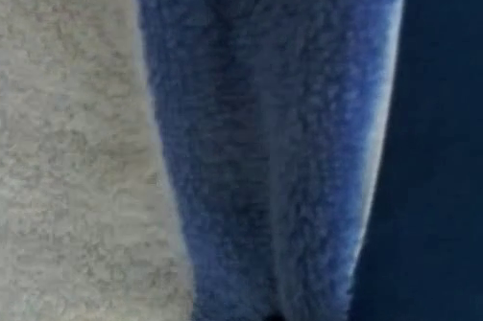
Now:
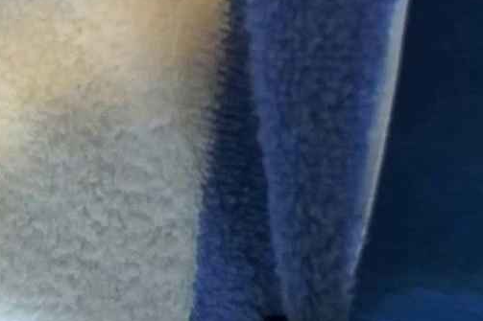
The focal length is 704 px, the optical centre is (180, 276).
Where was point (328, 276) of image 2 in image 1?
moved
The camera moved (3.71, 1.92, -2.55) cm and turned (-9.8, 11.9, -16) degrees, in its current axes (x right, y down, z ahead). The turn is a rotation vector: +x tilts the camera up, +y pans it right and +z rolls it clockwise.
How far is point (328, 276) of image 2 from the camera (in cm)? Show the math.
In image 1: it moved, so can't triangulate
Estimated depth ≈ 15.4 cm
